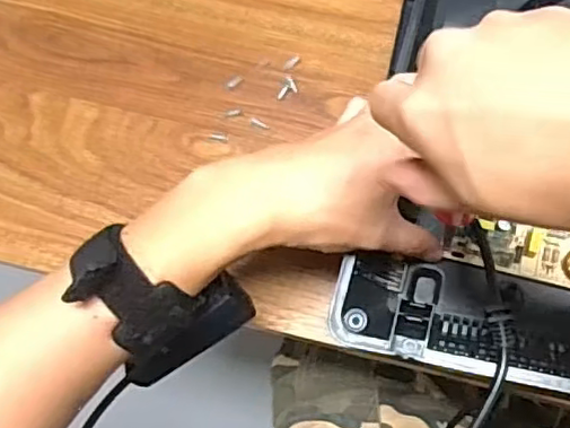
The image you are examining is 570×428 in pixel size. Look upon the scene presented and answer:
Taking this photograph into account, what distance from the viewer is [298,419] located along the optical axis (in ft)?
1.915

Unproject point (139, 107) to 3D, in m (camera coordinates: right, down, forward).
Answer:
(-0.097, -0.077, 0.503)

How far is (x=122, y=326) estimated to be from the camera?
0.329 m

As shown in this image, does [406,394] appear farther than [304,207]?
Yes

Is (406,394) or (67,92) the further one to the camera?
(406,394)

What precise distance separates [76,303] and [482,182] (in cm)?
20.1

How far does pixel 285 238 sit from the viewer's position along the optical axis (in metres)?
0.347

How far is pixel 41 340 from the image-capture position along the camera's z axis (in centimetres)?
32.1

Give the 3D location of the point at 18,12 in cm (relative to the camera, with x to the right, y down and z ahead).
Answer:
(-18.9, -15.1, 54.4)

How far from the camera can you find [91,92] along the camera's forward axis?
1.690 ft

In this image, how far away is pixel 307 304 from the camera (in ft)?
1.473

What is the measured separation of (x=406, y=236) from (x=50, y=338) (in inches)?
7.21

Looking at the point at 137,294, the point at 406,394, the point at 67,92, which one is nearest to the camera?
the point at 137,294

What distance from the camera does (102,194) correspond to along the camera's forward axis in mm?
493

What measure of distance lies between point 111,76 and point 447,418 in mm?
398

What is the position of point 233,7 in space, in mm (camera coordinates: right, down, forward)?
(-35, -157, 514)

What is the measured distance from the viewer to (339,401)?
0.579m

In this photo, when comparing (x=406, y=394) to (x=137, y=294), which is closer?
(x=137, y=294)

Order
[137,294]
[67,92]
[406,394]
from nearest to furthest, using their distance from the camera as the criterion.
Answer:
1. [137,294]
2. [67,92]
3. [406,394]

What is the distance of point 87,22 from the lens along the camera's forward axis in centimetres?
53.3

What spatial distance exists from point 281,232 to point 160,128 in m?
0.186

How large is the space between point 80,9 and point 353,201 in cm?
30.0

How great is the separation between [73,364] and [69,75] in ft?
0.868
